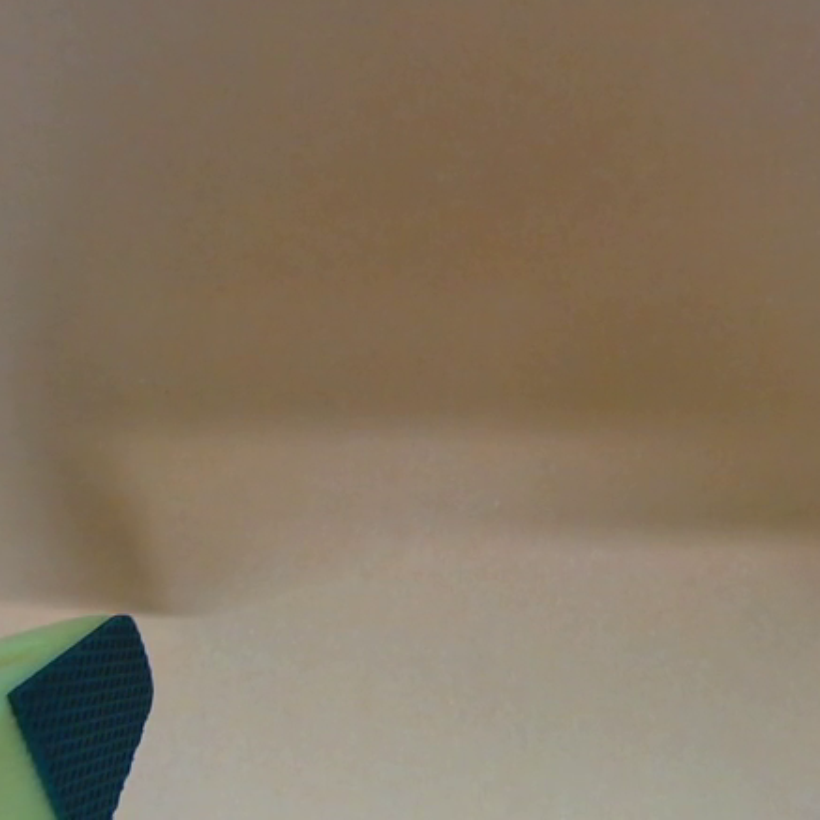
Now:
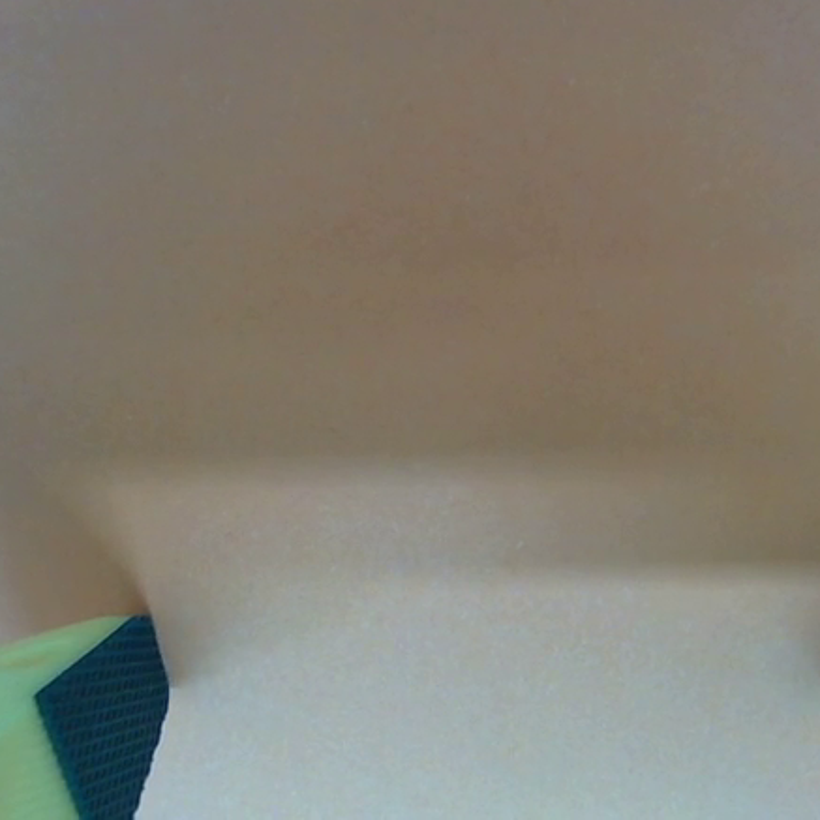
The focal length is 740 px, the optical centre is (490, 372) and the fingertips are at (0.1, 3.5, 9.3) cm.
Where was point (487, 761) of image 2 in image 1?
[470, 721]
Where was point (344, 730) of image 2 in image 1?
[334, 686]
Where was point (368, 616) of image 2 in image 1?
[358, 572]
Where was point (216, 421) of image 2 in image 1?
[222, 383]
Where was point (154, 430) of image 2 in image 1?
[166, 392]
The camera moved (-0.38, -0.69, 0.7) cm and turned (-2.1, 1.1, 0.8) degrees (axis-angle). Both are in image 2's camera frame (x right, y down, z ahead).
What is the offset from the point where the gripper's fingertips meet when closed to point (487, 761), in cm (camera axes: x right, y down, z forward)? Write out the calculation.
Same point in image 1: (470, 721)
Lens distortion: small
With the camera's turn undone = (470, 721) rotated by (2.1, -1.1, -0.8) degrees = (461, 689)
Parallax in y = 689 - 761 = -72 px
Pixels from centre = 689 - 372 = 317 px
Depth = (focal length * move down - pixels from centre * move ahead) / parallax = (740 * (-0.69) - 317 * 0.7) / (-72) = (-510.6 - 221.9) / (-72) = -732.5 / (-72) = 10.2 cm
Right of the camera = (x - centre x) * depth / focal length = (487 - 490) * 10.2 / 740 = 0.0 cm
Down from the camera = (y - centre y) * depth / focal length = (761 - 372) * 10.2 / 740 = 5.4 cm
From the fingertips = (right, down, depth) - fingertips = (0.0, 5.4, 10.2) - (0.1, 3.5, 9.3) = (-0.1, 1.9, 0.9) cm
Between the fingers? no
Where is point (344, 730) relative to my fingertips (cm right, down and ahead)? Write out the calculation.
Same point in image 1: (334, 686)
Lens distortion: small
With the camera's turn undone = (334, 686) rotated by (2.1, -1.1, -0.8) degrees = (326, 658)
Parallax in y = 658 - 730 = -72 px
Pixels from centre = 658 - 372 = 286 px
Depth = (focal length * move down - pixels from centre * move ahead) / parallax = (740 * (-0.69) - 286 * 0.7) / (-72) = (-510.6 - 200.2) / (-72) = -710.8 / (-72) = 9.9 cm
Right of the camera = (x - centre x) * depth / focal length = (344 - 490) * 9.9 / 740 = -2.0 cm
Down from the camera = (y - centre y) * depth / focal length = (730 - 372) * 9.9 / 740 = 4.8 cm
From the fingertips = (right, down, depth) - fingertips = (-2.0, 4.8, 9.9) - (0.1, 3.5, 9.3) = (-2.1, 1.3, 0.6) cm
Between the fingers? maybe
